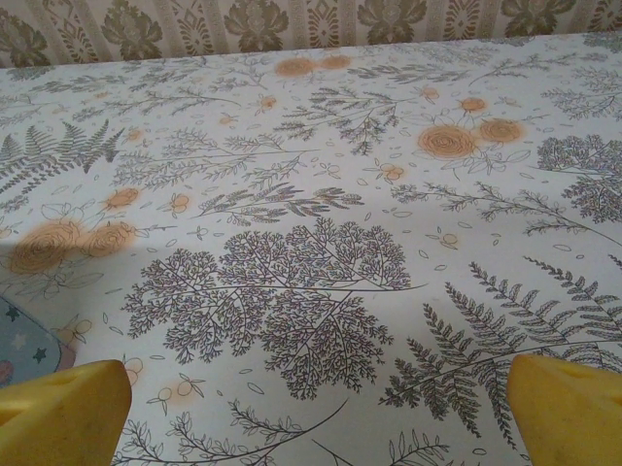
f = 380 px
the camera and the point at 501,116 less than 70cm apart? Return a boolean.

True

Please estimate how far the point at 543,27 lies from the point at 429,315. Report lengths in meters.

0.366m

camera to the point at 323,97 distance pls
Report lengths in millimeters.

332mm

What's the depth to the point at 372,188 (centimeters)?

25.0cm

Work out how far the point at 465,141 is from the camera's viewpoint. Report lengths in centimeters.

27.5cm

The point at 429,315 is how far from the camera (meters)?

0.187m

